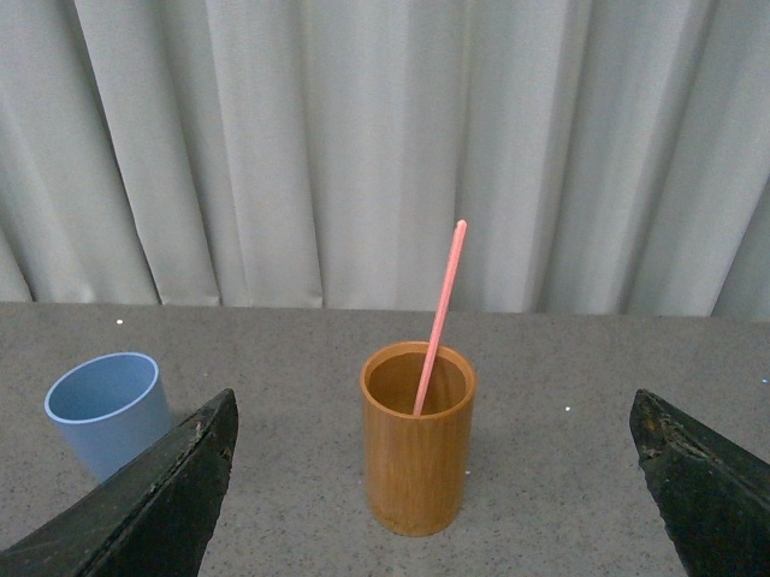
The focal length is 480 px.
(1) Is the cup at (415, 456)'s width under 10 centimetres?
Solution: yep
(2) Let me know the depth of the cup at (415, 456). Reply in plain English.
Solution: Looking through the camera, the cup at (415, 456) is about 32.2 centimetres away.
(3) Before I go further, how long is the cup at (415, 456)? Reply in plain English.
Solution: Physically, the cup at (415, 456) is about 14.8 centimetres in length.
